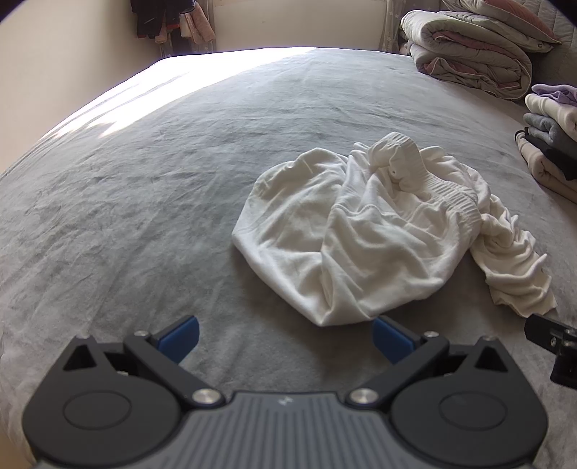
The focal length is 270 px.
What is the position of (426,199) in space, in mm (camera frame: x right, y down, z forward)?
(142, -55, 239)

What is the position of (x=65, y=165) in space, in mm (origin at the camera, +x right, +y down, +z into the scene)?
(-487, -198, 427)

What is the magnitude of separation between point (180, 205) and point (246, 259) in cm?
12.1

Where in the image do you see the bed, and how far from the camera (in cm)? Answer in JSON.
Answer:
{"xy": [127, 223], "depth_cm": 26.5}

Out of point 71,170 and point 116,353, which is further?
point 71,170

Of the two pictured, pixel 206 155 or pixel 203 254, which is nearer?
pixel 203 254

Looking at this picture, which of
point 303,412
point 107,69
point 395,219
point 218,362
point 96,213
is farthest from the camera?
point 107,69

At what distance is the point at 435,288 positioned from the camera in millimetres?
175

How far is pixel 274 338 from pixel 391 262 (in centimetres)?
9.9

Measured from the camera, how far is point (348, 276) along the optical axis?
7.16 inches

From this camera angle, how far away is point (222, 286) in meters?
0.207

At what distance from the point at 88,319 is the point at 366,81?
2.564 feet

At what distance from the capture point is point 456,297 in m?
0.186

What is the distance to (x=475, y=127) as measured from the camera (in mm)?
414

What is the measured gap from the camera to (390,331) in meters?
0.116

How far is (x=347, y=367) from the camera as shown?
0.529ft

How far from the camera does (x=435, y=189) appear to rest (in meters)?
0.236

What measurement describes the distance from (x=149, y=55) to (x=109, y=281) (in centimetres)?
267.3
